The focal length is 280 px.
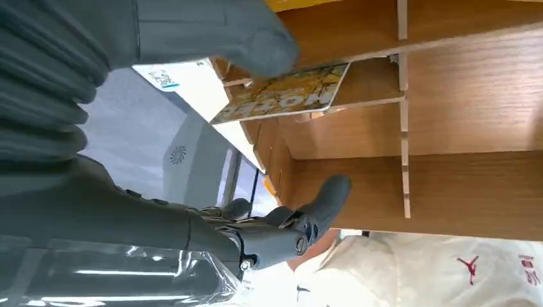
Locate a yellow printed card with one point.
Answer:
[282, 96]

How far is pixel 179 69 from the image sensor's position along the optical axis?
261 millimetres
